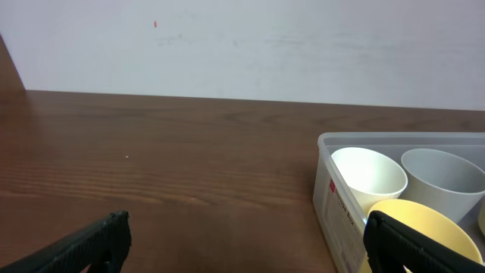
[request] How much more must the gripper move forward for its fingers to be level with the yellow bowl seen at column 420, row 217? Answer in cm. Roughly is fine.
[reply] ~9 cm
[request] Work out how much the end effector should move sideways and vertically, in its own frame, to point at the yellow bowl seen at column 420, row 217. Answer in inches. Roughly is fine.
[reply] right by 6 in, down by 3 in
